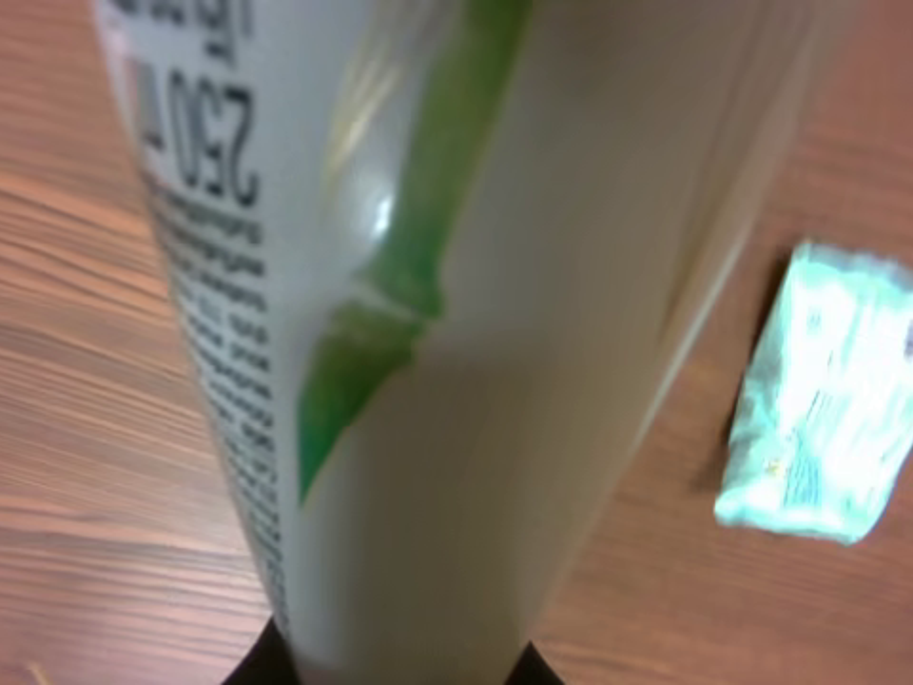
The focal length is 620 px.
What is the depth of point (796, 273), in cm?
27.2
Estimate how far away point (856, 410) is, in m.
0.271
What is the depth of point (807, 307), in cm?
26.7
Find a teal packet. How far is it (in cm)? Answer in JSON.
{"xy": [839, 377], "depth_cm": 26.7}
